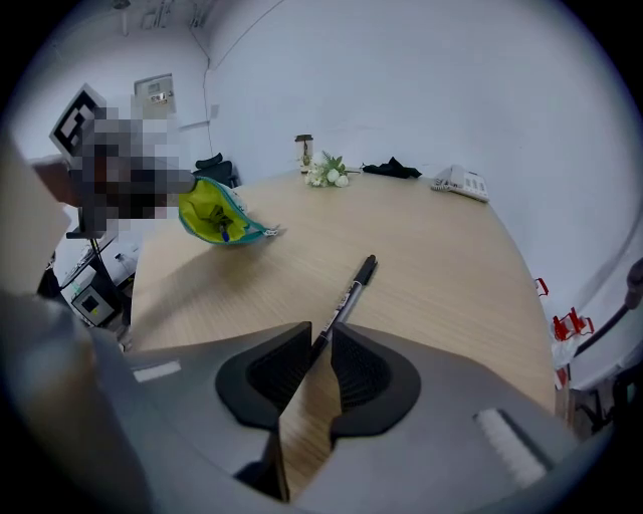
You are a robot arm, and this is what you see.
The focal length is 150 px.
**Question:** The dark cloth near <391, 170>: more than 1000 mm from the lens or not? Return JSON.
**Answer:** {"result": false}

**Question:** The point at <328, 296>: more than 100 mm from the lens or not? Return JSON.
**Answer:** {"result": true}

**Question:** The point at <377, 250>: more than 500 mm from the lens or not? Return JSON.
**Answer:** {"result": false}

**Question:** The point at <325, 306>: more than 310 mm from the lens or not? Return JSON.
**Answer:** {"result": false}

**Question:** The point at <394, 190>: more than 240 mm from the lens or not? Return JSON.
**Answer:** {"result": true}

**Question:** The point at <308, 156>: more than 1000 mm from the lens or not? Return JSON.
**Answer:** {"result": false}

